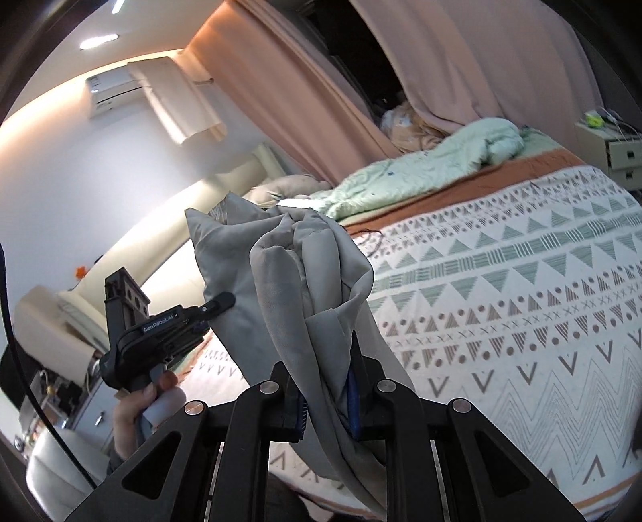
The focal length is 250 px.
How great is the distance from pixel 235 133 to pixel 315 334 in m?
2.148

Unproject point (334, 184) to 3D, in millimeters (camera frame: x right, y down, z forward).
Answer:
(76, -708, 1815)

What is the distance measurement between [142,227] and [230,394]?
3.301ft

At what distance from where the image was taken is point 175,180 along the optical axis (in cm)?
128.7

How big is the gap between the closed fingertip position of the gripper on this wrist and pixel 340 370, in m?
0.039

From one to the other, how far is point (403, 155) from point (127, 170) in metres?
1.727

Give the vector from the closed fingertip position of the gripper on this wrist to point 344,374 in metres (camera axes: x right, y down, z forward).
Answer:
(0.007, 0.002, -0.039)

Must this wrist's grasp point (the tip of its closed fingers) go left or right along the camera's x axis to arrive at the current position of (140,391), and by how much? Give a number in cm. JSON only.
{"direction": "left", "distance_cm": 18.7}

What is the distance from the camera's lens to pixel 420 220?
2.629 feet

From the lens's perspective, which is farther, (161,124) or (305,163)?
(305,163)

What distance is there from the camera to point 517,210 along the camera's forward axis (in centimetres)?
54.4

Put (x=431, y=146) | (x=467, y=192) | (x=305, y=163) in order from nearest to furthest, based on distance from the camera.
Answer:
1. (x=467, y=192)
2. (x=431, y=146)
3. (x=305, y=163)

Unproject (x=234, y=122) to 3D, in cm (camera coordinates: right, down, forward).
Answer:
(-75.9, -129.9, 168.9)

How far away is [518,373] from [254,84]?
2121 millimetres

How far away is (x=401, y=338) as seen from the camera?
1.581 feet

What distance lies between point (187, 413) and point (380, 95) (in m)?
2.055

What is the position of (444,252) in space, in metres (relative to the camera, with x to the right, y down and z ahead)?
(0.330, -0.066, 0.618)

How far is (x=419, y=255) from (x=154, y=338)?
658 millimetres

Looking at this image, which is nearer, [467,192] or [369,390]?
[369,390]

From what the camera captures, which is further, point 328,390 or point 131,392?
point 131,392

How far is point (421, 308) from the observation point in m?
0.515

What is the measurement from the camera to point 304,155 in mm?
1728

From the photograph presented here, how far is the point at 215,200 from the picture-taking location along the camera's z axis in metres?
1.397

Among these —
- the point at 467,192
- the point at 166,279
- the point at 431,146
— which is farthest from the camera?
the point at 431,146

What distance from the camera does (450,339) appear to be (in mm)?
409

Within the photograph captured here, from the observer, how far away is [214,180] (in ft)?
4.643

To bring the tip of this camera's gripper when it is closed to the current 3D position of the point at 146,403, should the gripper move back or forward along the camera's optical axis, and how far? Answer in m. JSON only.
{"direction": "forward", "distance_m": 0.044}
